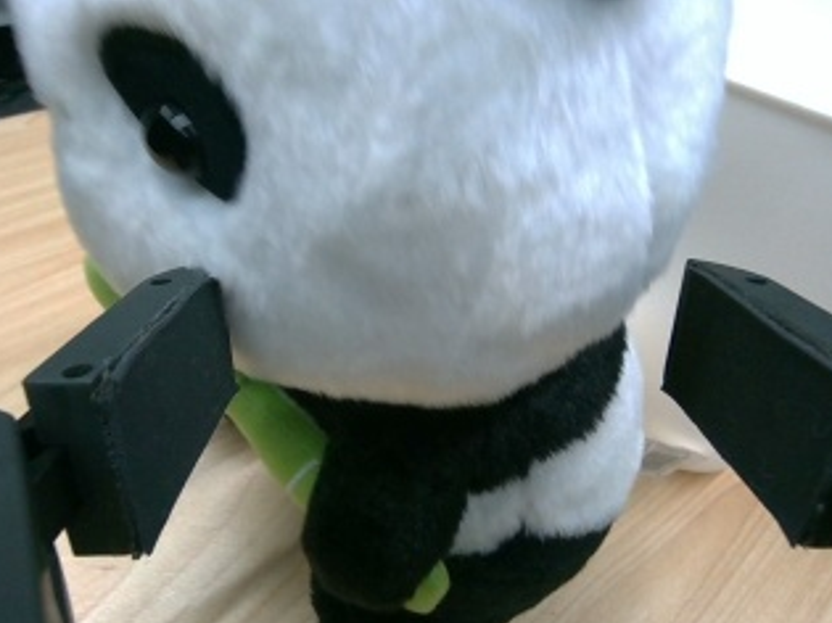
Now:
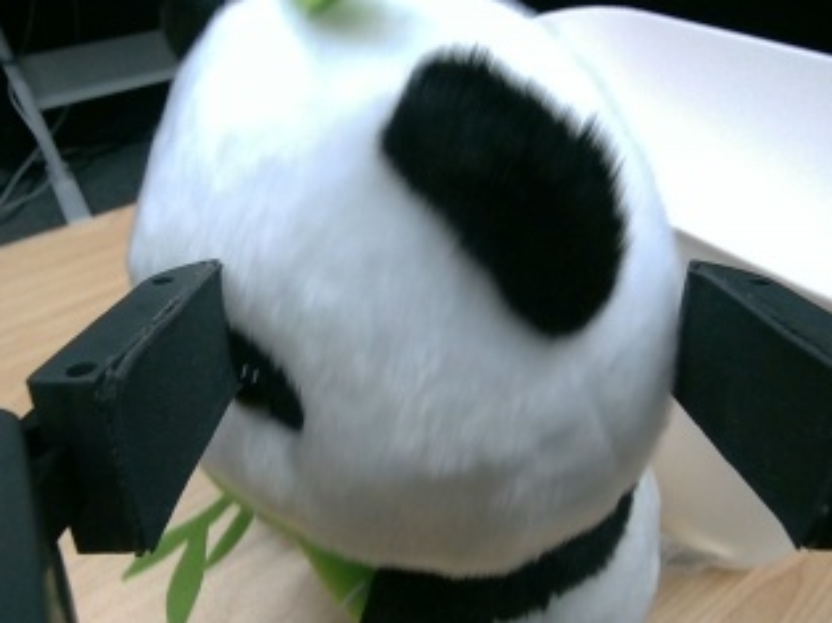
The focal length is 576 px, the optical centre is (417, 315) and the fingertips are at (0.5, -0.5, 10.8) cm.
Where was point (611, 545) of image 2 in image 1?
[600, 406]
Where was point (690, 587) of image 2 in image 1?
[658, 492]
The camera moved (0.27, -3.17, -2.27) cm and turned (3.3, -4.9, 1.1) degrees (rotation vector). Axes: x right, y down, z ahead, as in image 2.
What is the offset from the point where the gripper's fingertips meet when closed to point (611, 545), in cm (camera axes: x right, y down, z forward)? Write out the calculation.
Same point in image 1: (600, 406)
Lens distortion: small
Corrected for the turn = (600, 406) rotated by (-3.3, 4.9, -1.1) degrees = (660, 440)
Disparity in y = 440 - 545 = -105 px
Pixels from centre = 440 - 315 = 125 px
Depth = (focal length * move down - pixels from centre * move ahead) / disparity = (576 * (-3.17) - 125 * (-2.27)) / (-105) = (-1825.92 - (-283.75)) / (-105) = -1542.17 / (-105) = 14.7 cm
Right of the camera = (x - centre x) * depth / focal length = (611 - 417) * 14.7 / 576 = 5.0 cm
Down from the camera = (y - centre y) * depth / focal length = (545 - 315) * 14.7 / 576 = 5.9 cm
From the fingertips = (right, down, depth) - fingertips = (5.0, 5.9, 14.7) - (0.5, -0.5, 10.8) = (4.5, 6.4, 3.9) cm
Would the fingertips close on that exact spot? no
